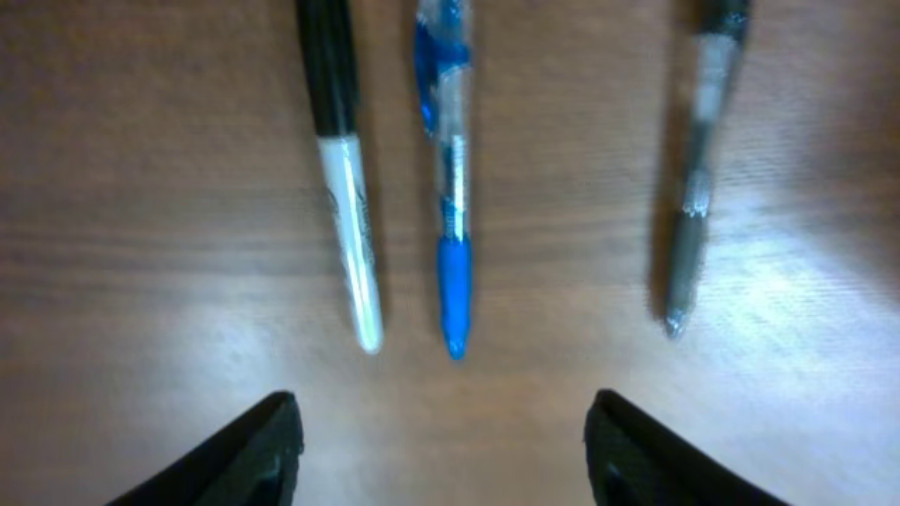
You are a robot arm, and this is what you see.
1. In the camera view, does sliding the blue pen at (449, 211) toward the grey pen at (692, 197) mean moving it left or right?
right
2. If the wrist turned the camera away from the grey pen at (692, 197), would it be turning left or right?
left
